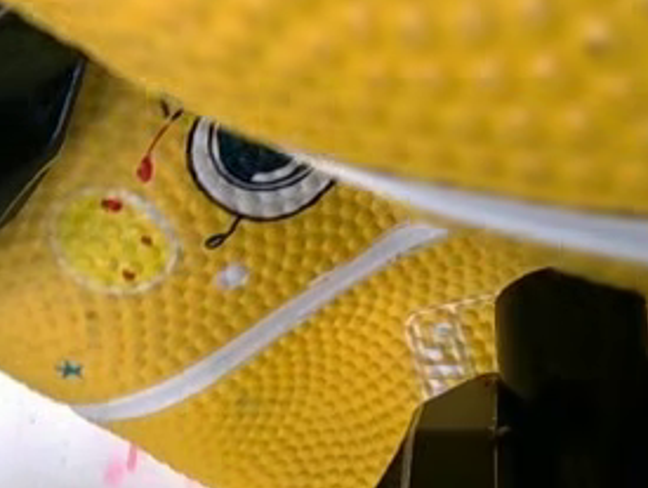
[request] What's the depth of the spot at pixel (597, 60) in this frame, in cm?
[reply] 5.2 cm
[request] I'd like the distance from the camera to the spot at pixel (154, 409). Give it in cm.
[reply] 12.3 cm
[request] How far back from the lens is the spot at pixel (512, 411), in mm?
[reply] 89 mm
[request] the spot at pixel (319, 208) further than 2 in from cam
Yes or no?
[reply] Yes
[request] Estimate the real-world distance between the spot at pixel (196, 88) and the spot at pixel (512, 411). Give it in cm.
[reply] 4.5 cm
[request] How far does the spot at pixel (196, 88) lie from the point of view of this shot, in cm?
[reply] 6.5 cm
